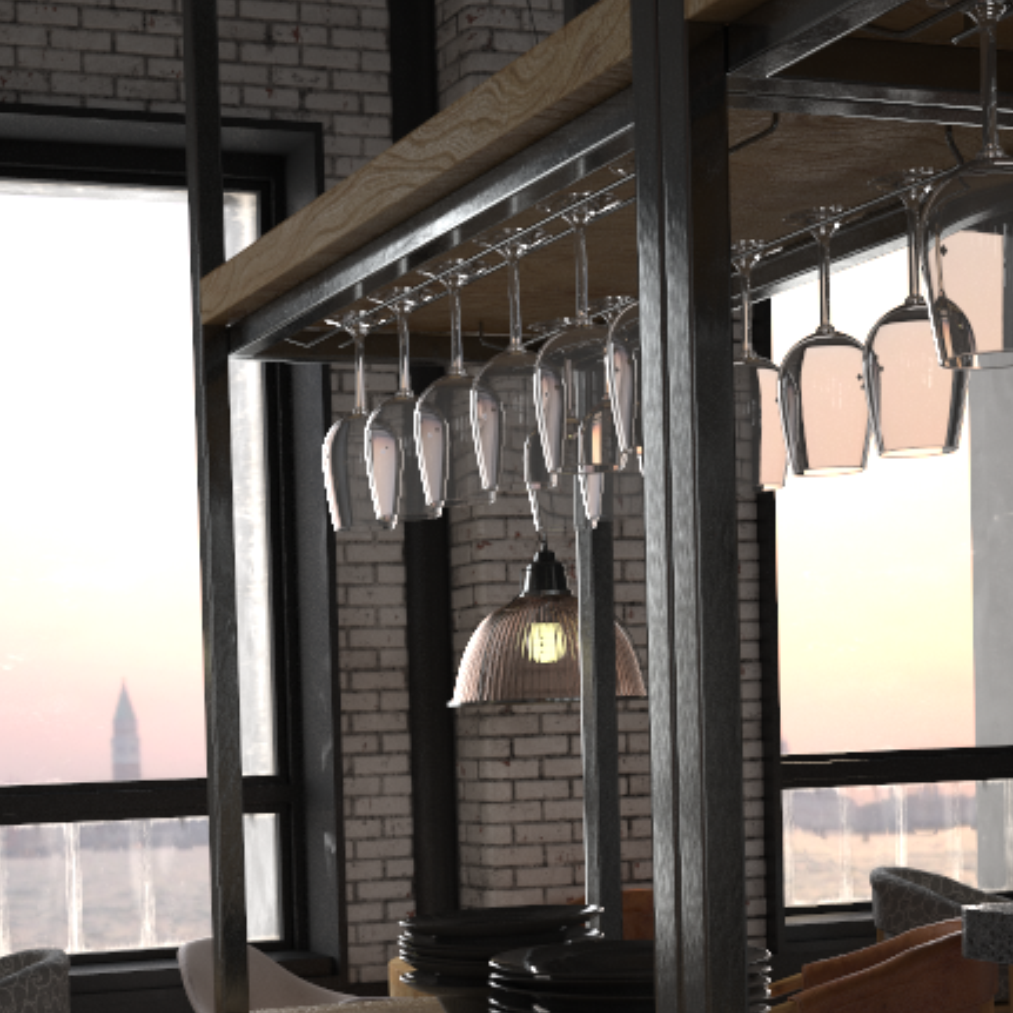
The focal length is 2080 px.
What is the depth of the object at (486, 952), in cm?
265.1
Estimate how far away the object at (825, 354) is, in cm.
218.9
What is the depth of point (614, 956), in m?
2.292
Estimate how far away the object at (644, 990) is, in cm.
231.2
